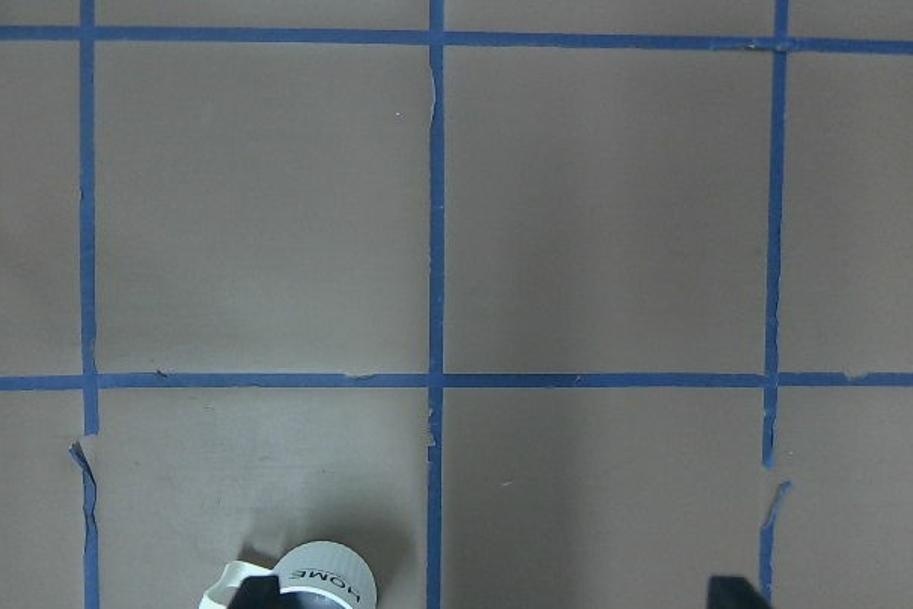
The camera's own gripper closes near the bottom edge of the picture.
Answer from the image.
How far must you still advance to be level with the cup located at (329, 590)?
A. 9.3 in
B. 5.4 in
A
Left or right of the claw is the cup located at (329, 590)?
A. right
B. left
B
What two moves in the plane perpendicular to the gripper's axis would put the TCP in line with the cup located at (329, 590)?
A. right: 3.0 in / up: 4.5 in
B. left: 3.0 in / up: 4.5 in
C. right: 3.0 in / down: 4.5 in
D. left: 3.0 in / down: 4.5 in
D
